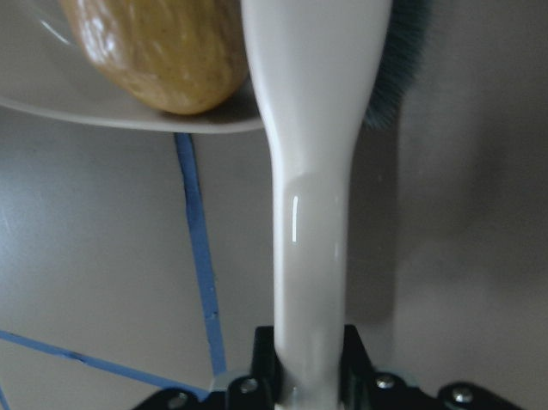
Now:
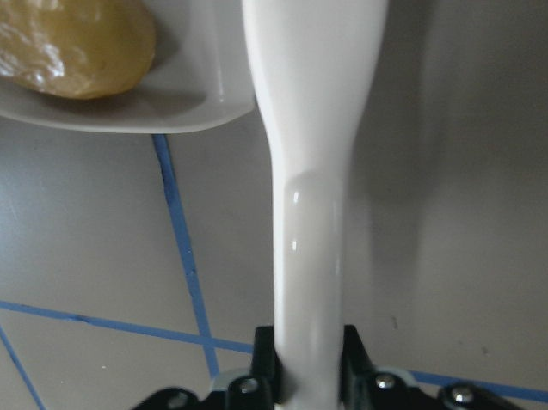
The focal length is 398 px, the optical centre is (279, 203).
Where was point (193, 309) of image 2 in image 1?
[208, 358]
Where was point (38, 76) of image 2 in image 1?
moved
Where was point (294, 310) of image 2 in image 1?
moved
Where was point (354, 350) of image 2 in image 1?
on the gripper
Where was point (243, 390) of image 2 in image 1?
on the gripper
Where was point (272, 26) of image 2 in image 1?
moved
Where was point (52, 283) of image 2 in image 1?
[45, 311]
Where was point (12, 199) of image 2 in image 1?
[6, 210]
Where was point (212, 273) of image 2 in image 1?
[237, 318]
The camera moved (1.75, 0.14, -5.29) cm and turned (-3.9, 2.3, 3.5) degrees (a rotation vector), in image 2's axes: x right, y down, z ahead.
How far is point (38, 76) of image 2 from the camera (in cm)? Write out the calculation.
Match in image 1: it moved, so can't triangulate
Depth by eye ≈ 17.4 cm
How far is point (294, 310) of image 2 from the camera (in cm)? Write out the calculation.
Match in image 1: it moved, so can't triangulate
Depth by eye ≈ 12.3 cm
